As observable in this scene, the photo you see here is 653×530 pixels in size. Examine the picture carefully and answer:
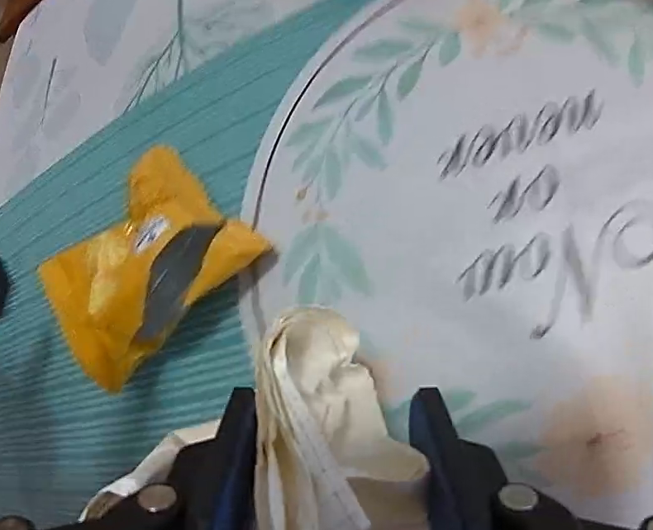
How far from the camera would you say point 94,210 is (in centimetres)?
22.7

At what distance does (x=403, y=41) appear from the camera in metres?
0.17

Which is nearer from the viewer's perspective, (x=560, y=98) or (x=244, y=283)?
(x=560, y=98)

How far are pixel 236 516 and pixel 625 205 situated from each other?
0.401 feet

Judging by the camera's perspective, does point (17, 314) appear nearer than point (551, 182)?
No

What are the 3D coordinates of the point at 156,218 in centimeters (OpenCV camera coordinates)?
(-5.4, -1.5, 15.5)

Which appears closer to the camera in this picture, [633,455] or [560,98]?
[633,455]

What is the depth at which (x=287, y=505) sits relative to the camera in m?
0.09

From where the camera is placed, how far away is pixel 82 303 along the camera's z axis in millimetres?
171

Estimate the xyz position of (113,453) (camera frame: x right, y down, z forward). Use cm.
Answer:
(-8.8, 7.8, 18.6)

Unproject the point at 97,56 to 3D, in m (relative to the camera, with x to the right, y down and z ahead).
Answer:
(-0.140, -0.127, 0.268)

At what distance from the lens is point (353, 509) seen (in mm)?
88

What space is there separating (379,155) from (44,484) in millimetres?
218

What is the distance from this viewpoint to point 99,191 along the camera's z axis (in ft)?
0.75

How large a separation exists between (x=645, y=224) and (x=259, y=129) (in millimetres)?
138

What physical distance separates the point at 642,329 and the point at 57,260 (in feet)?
0.68

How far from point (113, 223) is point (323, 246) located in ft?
0.37

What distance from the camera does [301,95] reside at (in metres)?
0.18

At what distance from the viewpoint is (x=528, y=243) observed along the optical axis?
131 millimetres

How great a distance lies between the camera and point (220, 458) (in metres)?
0.09

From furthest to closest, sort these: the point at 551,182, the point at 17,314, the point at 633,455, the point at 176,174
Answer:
the point at 17,314
the point at 176,174
the point at 551,182
the point at 633,455

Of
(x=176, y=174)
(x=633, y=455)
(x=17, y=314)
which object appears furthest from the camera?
(x=17, y=314)
